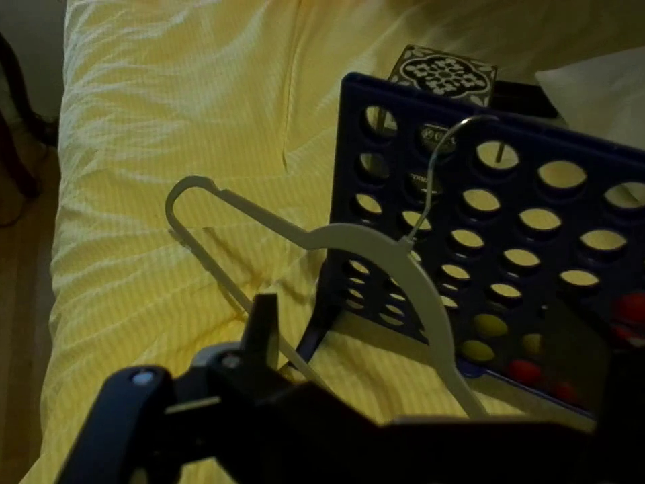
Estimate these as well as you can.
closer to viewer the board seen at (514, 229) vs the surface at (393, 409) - The board seen at (514, 229)
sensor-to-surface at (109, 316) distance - 0.405 m
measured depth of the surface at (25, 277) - 1.510 m
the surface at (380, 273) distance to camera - 0.361 m
